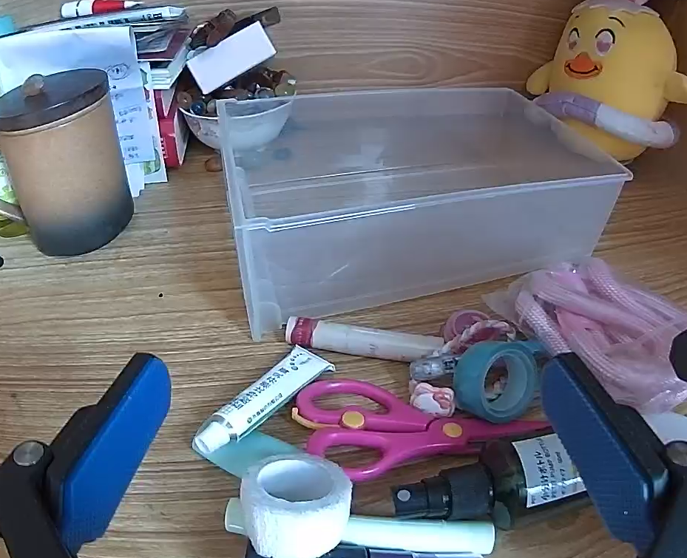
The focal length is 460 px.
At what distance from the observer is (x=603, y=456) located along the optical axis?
0.075 m

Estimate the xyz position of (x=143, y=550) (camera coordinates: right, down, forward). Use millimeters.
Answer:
(-85, 118, 155)

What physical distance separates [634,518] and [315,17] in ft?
1.495

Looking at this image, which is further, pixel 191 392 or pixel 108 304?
pixel 108 304

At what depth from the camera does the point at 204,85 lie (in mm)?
344

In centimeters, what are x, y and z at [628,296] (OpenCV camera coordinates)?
(15.6, 1.4, 21.6)

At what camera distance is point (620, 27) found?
0.329 metres

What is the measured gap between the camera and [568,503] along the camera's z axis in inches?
5.84

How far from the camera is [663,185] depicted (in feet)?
1.301

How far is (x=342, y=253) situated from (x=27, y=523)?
0.625ft

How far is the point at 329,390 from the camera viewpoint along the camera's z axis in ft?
0.719

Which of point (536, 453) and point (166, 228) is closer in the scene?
point (536, 453)

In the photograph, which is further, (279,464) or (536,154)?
(536,154)

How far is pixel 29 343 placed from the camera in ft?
0.754

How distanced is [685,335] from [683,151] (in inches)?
16.22

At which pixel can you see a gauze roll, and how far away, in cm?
[294,505], 13.4 cm

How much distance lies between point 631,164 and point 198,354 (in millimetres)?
476

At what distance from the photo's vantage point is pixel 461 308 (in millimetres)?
271
